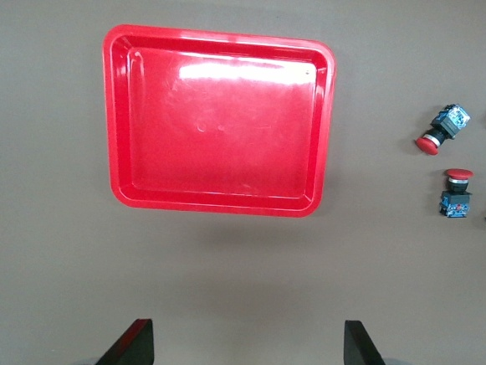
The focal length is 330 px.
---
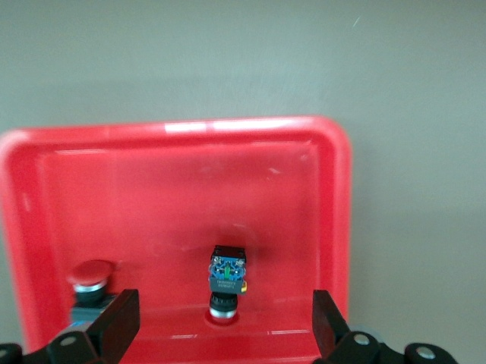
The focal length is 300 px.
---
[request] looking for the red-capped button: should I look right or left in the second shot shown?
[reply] left
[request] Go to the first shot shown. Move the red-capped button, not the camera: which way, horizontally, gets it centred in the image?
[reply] left
